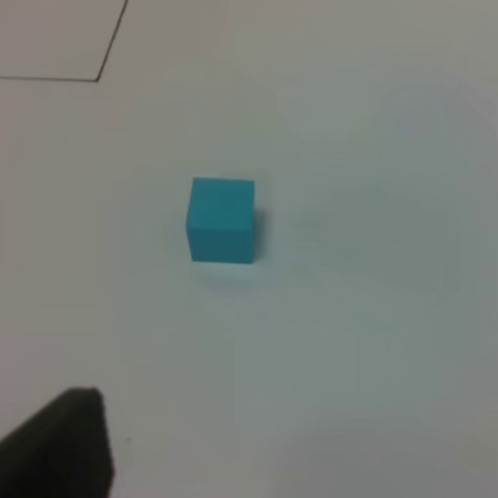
For alignment with the cyan-blue block at (221, 208), what lateral step should the arm take (centimeters)? Digits only. Use signs: + is right. -> -4.5
camera to the cyan-blue block at (221, 208) distance pls
Answer in centimeters. Digits only. -> 39.7
